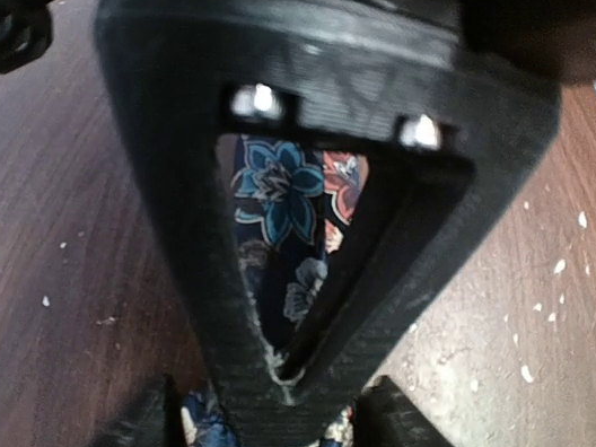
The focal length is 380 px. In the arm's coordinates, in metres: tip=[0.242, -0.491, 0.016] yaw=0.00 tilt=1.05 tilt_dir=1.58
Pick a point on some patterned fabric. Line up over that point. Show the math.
Patterned fabric: pixel (297, 193)
Spot straight below the gripper: (274, 395)
Gap right in the image ≈ 0.006 m
Gap up in the image ≈ 0.057 m
Image right, in the arm's axes = (cos(yaw), sin(yaw)) = (cos(0.00), sin(0.00)) = (1.000, 0.000)
Image up, in the arm's axes = (-sin(yaw), cos(yaw)) = (0.000, 1.000)
Move = gap right × image right + gap up × image up = 0.006 × (1.000, 0.000) + 0.057 × (0.000, 1.000) = (0.006, 0.057) m
New position = tip + move = (0.242, -0.491) + (0.006, 0.057) = (0.248, -0.434) m
Length of the move = √(0.006² + 0.057²) = 0.057 m
Lined up already (within 0.02 m)? 0.057 ≥ 0.02, so no
